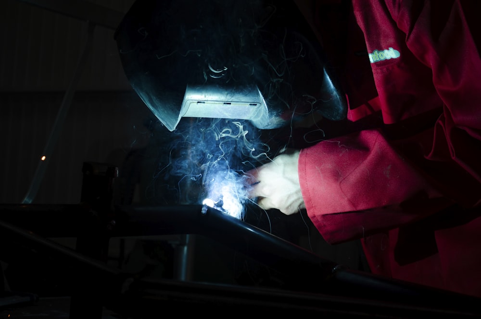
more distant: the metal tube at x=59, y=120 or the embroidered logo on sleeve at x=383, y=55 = the metal tube
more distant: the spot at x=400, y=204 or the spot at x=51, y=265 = the spot at x=400, y=204
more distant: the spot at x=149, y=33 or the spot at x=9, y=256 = the spot at x=149, y=33
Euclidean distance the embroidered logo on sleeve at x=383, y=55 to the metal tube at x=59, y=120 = 90 cm
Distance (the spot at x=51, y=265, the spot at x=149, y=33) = 49 cm
